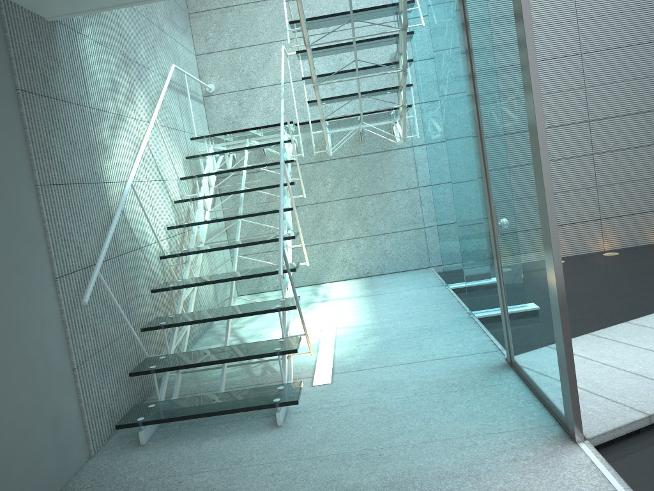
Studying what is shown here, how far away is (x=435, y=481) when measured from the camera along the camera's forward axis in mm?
1890

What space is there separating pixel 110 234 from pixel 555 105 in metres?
4.23

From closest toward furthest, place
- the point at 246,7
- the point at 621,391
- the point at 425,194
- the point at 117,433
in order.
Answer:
the point at 621,391 < the point at 117,433 < the point at 425,194 < the point at 246,7

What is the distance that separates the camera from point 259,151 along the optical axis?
5.61 metres

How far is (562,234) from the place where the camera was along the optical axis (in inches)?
213

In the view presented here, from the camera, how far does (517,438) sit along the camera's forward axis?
208cm

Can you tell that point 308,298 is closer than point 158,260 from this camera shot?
No

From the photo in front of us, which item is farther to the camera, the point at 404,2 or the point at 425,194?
the point at 425,194

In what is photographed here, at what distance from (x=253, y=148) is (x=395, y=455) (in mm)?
2736

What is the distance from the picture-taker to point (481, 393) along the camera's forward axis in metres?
2.52

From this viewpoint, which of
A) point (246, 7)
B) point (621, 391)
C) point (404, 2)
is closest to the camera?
point (621, 391)

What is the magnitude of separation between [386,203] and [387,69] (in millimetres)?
1616

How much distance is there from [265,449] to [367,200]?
11.7ft

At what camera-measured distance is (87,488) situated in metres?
2.22

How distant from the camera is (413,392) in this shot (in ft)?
8.70

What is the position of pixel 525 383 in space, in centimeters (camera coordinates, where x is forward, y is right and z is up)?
(254, 89, -71)

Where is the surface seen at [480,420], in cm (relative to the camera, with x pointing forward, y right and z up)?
(226, 61, -78)

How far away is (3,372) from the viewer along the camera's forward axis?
2.01m

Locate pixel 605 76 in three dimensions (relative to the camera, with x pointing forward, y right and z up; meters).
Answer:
(5.25, 2.59, 1.39)

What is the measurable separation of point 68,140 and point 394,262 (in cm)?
359

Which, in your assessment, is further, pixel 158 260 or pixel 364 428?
pixel 158 260

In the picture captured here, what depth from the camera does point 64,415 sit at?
7.73 feet

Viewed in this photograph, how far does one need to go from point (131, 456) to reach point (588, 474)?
181 centimetres
